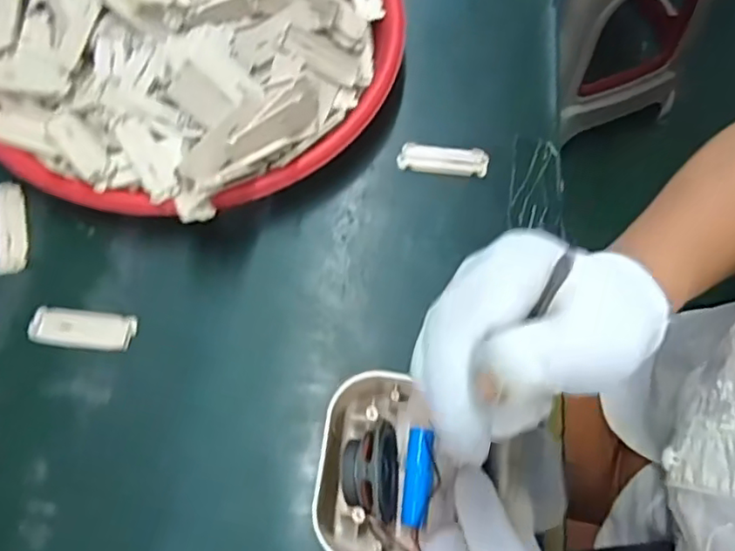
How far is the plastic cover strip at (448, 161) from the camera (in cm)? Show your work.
Edge pixels: (396, 158), (489, 165)
Physical size ≈ 6.4 cm
Size in the image = √((489 - 396)² + (165 - 158)²) = 93 px
Focal length ≈ 600 px
Depth = focal length × physical size / size in the image = 600 × 6.4 / 93 = 41.3 cm
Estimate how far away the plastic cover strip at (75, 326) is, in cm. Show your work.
Edge pixels: (29, 323), (136, 335)
Physical size ≈ 6.4 cm
Size in the image = √((136 - 29)² + (335 - 323)²) = 108 px
Depth = focal length × physical size / size in the image = 600 × 6.4 / 108 = 35.6 cm
